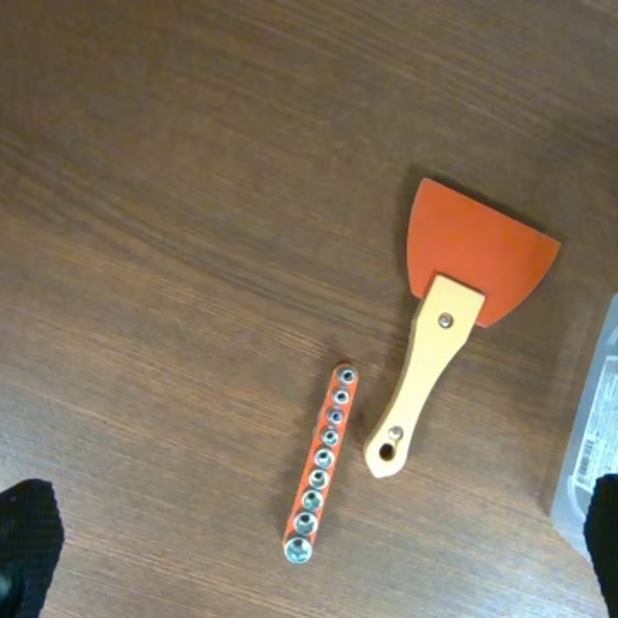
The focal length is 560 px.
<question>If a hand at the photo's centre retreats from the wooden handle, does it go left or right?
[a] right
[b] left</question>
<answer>b</answer>
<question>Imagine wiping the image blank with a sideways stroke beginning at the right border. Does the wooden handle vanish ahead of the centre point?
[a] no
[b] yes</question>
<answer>b</answer>
